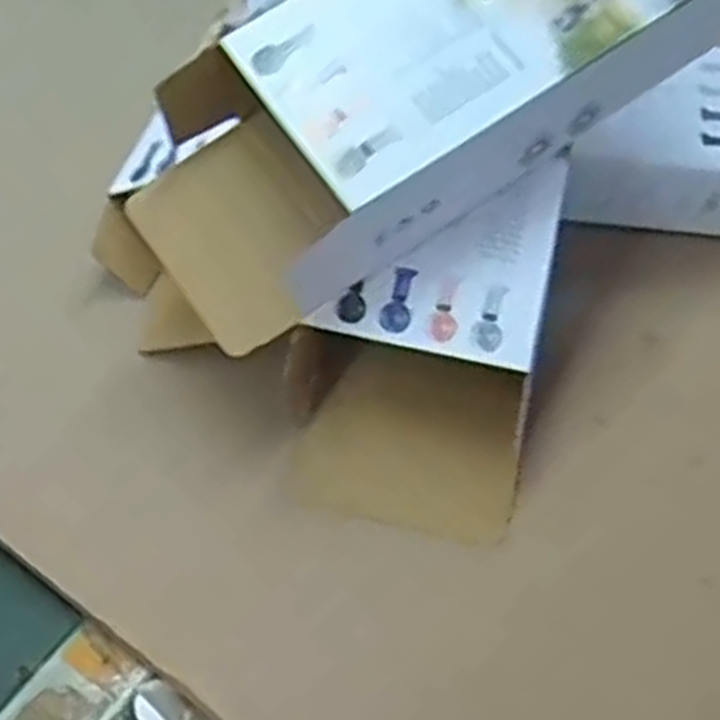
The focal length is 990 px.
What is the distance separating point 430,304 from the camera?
433 mm

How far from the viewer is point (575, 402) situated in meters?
0.490

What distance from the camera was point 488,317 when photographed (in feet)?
1.411

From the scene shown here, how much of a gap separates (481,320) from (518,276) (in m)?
0.025

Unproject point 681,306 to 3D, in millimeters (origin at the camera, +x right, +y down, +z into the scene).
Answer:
(157, -27, 539)

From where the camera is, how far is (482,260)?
438mm

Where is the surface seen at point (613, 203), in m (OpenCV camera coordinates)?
(0.124, -0.079, 0.539)

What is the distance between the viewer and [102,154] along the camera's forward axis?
0.577 m

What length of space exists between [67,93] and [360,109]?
253 millimetres

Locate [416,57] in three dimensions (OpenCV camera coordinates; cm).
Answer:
(2.0, -12.2, 41.0)

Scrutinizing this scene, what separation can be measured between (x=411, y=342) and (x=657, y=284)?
176 mm

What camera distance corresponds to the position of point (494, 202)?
0.446 meters

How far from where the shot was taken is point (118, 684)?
40.5 cm

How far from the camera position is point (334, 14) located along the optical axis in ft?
1.335

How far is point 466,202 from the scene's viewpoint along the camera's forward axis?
1.454 feet
